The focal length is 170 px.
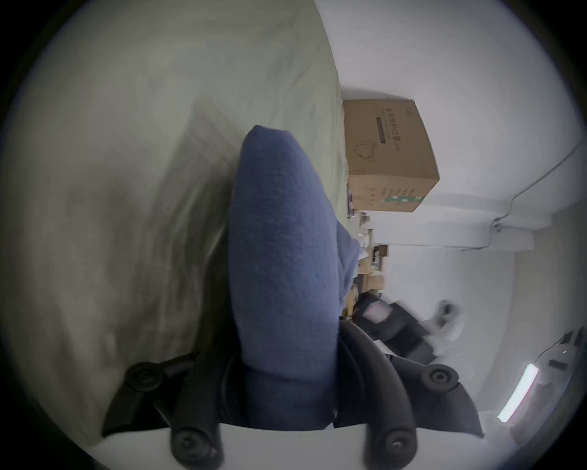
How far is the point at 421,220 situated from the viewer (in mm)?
2642

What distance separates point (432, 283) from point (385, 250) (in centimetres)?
121.3

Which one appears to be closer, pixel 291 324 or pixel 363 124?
pixel 291 324

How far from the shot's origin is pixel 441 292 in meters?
2.466

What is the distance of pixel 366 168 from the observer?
0.769 m

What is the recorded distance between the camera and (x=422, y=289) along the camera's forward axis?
2632 millimetres

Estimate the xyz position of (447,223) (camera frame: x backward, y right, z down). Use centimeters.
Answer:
(-247.8, 294.7, -23.0)

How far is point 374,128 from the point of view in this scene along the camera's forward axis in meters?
0.788

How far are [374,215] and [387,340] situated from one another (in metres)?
3.155

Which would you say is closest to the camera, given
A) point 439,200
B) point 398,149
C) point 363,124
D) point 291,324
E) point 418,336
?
point 291,324

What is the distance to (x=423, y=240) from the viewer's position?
266.1 centimetres

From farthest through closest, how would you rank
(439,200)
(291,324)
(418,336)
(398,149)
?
(439,200) > (398,149) > (418,336) > (291,324)

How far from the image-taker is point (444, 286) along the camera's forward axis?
246.7 cm

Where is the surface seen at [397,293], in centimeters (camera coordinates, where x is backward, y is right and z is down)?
(-281.4, 196.4, 109.1)

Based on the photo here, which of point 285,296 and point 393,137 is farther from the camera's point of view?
point 393,137

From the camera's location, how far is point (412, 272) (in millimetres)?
2761

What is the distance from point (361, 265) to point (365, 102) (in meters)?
1.527

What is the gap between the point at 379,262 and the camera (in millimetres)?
3008

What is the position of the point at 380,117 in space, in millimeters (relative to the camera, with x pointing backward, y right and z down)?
(-785, 508, -691)

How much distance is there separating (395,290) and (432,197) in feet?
6.062

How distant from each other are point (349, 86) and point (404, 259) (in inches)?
119.90

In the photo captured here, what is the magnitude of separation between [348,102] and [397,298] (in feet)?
10.620

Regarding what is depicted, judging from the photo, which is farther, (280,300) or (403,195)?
(403,195)
